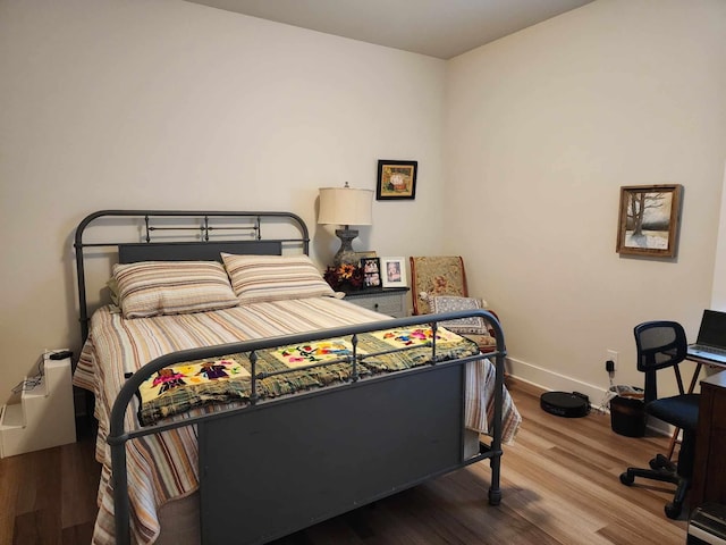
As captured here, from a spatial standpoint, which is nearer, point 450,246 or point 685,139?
point 685,139

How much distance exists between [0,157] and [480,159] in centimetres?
333

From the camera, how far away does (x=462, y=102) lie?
415 cm

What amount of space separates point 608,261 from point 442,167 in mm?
1790

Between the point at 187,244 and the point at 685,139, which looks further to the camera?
the point at 187,244

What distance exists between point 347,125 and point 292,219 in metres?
0.90

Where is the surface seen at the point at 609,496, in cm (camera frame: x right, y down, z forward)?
(117, 106, 225)

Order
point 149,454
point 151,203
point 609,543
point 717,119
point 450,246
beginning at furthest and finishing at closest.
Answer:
point 450,246 > point 151,203 > point 717,119 > point 609,543 > point 149,454

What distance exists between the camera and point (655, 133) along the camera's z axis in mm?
2807

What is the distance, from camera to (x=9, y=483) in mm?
2348

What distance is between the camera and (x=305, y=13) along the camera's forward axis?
324cm

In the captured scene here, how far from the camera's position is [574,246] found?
10.9 feet

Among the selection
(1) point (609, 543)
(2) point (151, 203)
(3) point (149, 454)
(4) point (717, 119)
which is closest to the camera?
(3) point (149, 454)

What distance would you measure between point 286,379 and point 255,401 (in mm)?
158

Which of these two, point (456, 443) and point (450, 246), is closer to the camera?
point (456, 443)

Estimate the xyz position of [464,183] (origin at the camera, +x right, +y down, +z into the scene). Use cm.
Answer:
(90, -79, 420)

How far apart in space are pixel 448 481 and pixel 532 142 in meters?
2.49

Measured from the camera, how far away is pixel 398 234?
4223 mm

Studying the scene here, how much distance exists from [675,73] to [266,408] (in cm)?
284

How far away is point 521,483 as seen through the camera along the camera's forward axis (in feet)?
7.77

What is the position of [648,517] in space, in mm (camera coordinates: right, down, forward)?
(1260, 1080, 2100)

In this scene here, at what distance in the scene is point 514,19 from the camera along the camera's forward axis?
3350mm

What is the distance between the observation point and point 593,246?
3.20 meters
